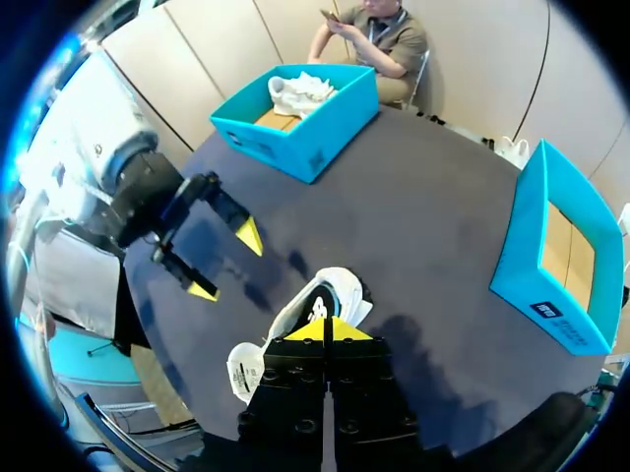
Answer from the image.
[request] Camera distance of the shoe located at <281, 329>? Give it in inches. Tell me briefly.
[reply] Maybe 10.1 inches.
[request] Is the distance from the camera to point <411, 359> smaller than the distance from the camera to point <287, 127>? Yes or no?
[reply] Yes
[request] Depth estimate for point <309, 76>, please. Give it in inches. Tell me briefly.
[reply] Looks like 18.4 inches.
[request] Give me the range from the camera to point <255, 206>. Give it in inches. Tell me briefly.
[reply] 17.6 inches or so.
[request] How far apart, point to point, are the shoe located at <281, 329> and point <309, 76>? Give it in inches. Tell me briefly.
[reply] Roughly 25.4 inches.
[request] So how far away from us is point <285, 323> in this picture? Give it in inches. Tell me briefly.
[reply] Close to 10.2 inches.
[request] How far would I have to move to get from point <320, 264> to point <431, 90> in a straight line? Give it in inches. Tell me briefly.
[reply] Straight line: 60.5 inches.
